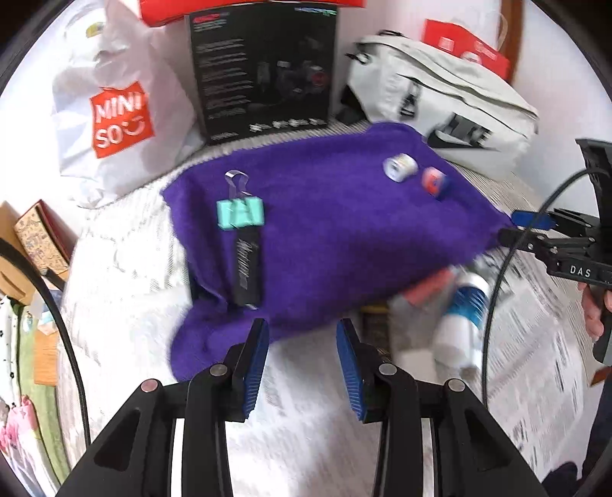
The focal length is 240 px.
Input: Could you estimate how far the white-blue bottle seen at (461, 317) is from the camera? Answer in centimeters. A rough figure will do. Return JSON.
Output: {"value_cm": 15}
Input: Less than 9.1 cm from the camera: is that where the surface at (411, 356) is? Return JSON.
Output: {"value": false}
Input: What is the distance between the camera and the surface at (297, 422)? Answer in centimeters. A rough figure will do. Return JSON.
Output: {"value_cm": 14}
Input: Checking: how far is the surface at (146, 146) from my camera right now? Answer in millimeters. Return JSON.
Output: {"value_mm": 223}
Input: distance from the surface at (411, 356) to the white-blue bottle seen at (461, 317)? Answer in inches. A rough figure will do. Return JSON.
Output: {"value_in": 2}
